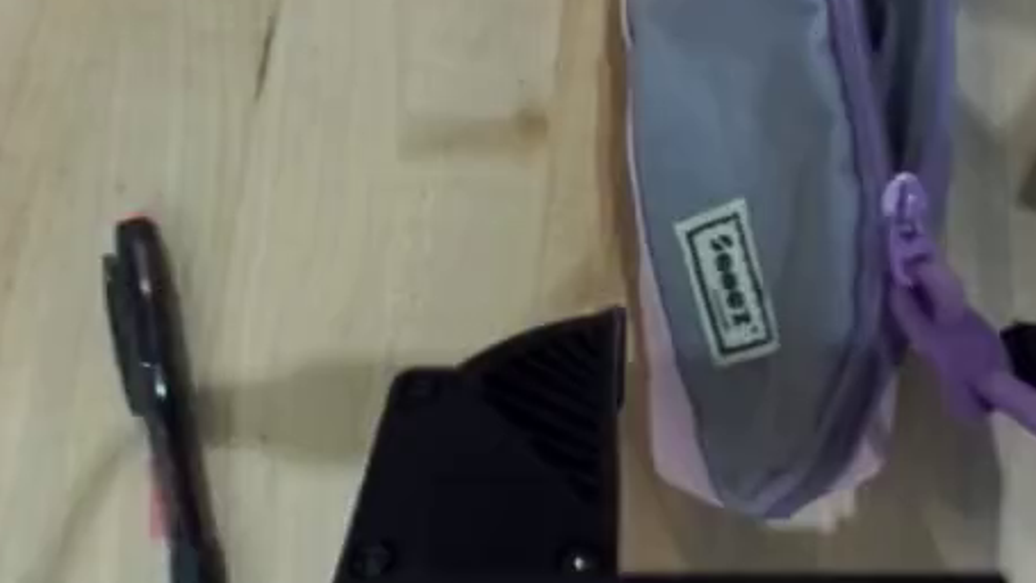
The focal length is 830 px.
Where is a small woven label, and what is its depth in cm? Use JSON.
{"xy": [727, 281], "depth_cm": 21.0}
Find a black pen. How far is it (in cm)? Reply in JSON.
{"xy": [160, 449], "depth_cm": 22.6}
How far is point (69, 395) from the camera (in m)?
0.23
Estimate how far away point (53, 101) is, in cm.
25.0
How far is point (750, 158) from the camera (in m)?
0.21
